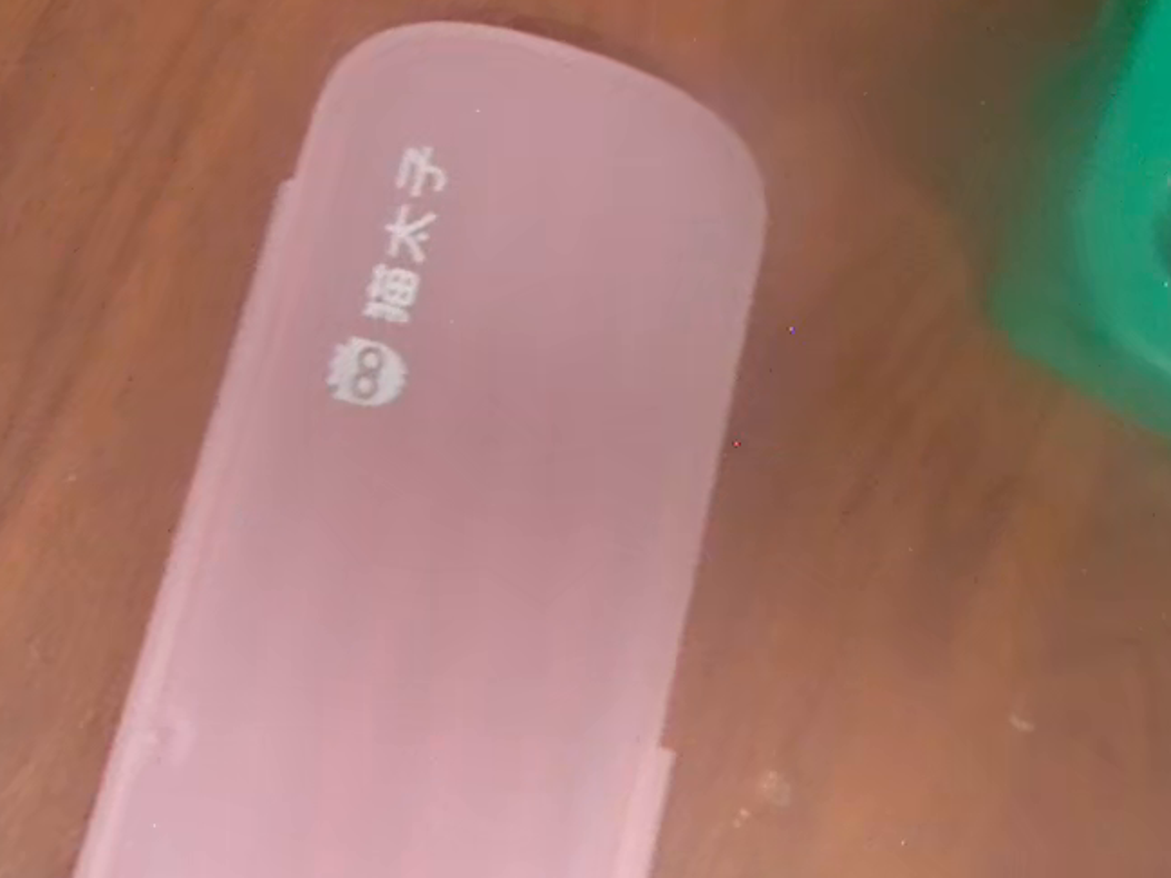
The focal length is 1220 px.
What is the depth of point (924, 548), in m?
0.211
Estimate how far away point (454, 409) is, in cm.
18.3
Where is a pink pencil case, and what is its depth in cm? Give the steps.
Position in the image: (376, 819)
Edge pixels: (146, 646), (663, 781)
Size in the image = √((663 - 146)² + (781 - 646)²) = 534 px
True size ≈ 7.6 cm
Depth = focal length × true size / size in the image = 1220 × 7.6 / 534 = 17.4 cm
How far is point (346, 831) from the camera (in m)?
0.173
